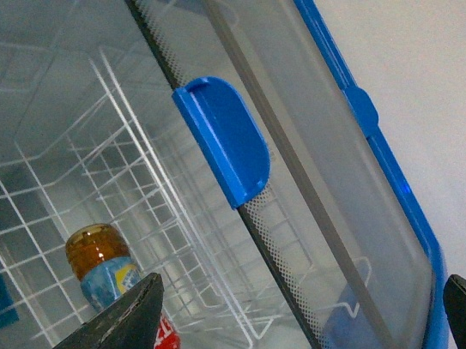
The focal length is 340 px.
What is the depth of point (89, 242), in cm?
37.6
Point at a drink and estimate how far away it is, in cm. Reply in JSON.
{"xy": [104, 279], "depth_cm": 36.5}
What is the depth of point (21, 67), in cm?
32.6
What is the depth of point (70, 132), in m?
0.457
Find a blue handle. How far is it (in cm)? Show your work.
Pixel: (225, 141)
Edges: (196, 78), (259, 194)
Size in pixels = √((259 − 196)² + (194 − 78)²) = 132 px
Actual size ≈ 7.6 cm
Distance from the camera = focal length × actual size / size in pixels = 340 × 7.6 / 132 = 19.6 cm
